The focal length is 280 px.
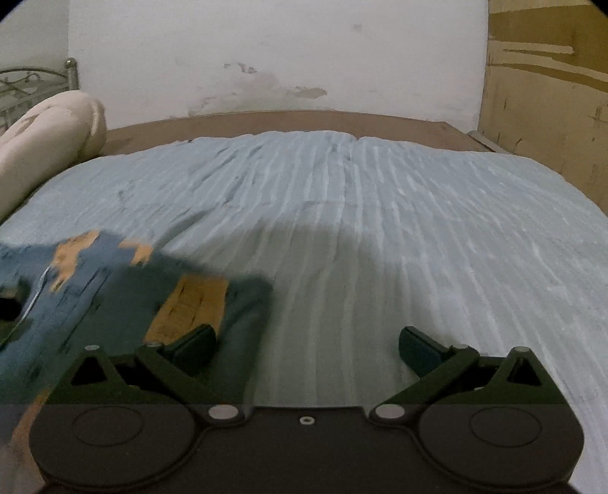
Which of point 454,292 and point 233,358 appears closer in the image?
point 233,358

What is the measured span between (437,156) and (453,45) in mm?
1043

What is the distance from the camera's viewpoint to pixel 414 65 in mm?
988

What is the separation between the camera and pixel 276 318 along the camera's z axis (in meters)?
0.157

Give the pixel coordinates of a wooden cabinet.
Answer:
(547, 99)

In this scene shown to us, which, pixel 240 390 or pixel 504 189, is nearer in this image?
pixel 240 390

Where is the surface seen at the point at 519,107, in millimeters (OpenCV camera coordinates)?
(798, -573, 716)

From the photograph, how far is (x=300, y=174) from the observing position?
33.1 cm

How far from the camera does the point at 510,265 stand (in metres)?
0.196

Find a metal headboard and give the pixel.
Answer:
[22,87]

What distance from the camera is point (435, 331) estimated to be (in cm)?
14.6

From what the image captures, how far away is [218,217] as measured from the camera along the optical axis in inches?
10.56

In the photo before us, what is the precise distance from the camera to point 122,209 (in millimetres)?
296

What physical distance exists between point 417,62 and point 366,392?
136.8cm

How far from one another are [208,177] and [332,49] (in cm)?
108.2

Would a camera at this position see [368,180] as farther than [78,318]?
Yes

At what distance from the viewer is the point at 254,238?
23.5 centimetres

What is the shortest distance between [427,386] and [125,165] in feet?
1.887

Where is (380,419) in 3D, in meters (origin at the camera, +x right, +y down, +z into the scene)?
(0.016, 0.033, 0.052)
